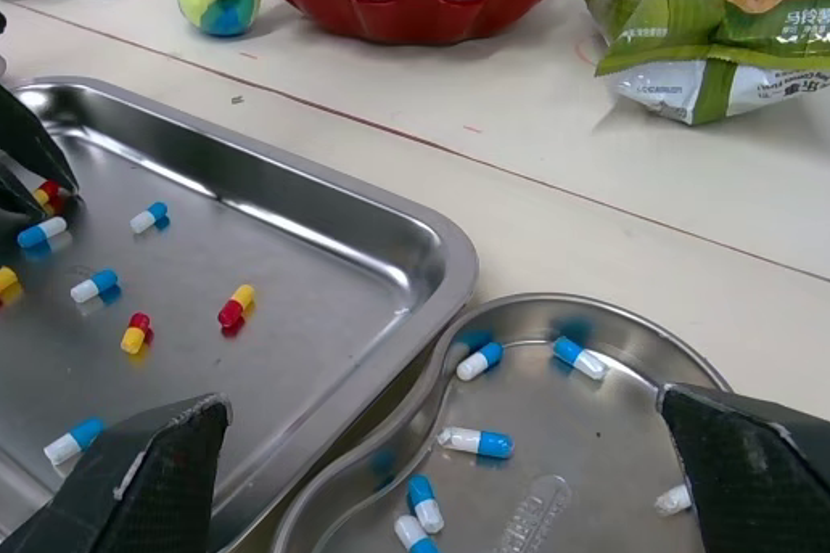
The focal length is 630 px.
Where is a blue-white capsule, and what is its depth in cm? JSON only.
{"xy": [570, 352], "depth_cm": 23.7}
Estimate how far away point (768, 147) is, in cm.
36.1
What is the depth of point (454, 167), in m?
0.341
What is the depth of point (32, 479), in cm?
19.9
